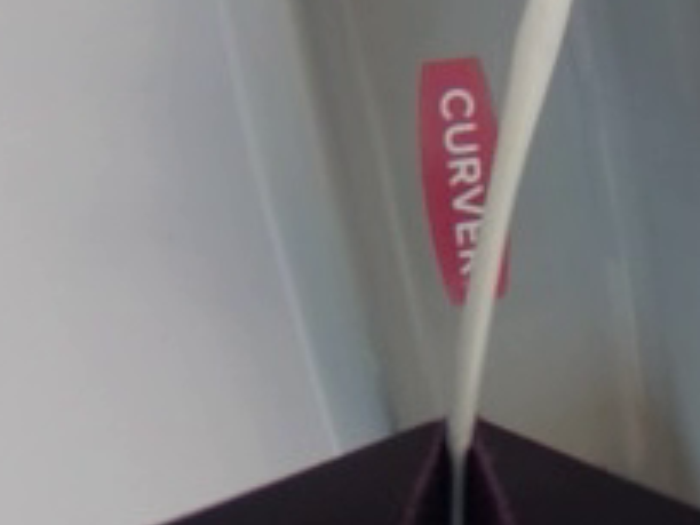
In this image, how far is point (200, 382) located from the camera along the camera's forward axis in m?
0.146

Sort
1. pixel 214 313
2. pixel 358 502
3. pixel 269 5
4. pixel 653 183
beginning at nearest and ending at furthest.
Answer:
pixel 358 502
pixel 269 5
pixel 653 183
pixel 214 313

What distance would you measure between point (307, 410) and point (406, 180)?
1.90 inches

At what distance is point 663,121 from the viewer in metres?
0.114

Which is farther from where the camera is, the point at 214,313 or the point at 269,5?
the point at 214,313

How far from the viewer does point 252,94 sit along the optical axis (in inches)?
4.09

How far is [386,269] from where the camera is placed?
13.8 centimetres

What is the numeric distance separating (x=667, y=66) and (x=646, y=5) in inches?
0.40

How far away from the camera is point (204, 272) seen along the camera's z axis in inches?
5.55

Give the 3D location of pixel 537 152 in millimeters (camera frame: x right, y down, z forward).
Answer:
(33, -19, 134)

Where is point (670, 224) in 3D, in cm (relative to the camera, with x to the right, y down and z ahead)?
(5.3, -0.6, 12.2)

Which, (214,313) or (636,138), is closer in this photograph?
(636,138)

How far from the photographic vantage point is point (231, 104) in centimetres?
13.4

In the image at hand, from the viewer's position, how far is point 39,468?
14.9 cm

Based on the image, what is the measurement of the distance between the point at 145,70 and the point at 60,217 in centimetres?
3.1

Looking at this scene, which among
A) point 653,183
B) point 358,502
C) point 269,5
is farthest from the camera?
point 653,183

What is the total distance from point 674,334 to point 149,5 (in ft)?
0.359

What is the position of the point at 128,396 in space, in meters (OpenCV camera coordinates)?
(-0.043, 0.026, 0.146)

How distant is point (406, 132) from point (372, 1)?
23 mm

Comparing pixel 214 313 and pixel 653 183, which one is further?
pixel 214 313

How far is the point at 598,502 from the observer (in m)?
0.062

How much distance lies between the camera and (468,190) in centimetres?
13.6

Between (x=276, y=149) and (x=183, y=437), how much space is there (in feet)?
0.228
